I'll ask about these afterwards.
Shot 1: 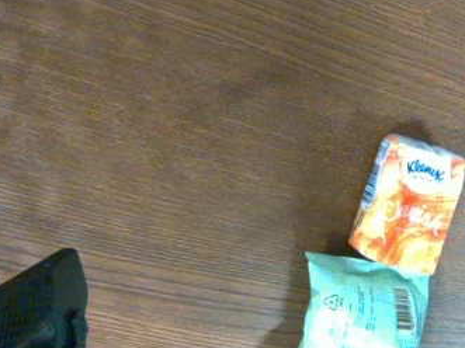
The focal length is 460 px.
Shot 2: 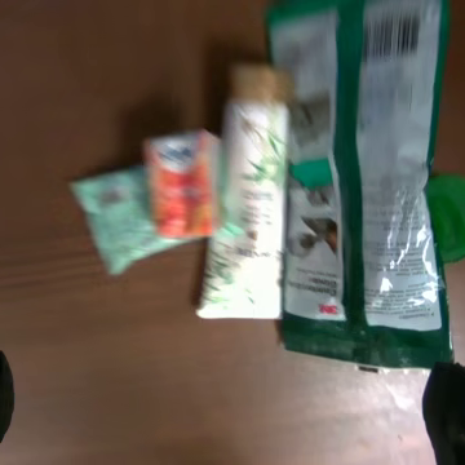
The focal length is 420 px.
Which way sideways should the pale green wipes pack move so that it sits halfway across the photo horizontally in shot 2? right
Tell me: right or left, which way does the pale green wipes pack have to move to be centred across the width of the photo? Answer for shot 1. left
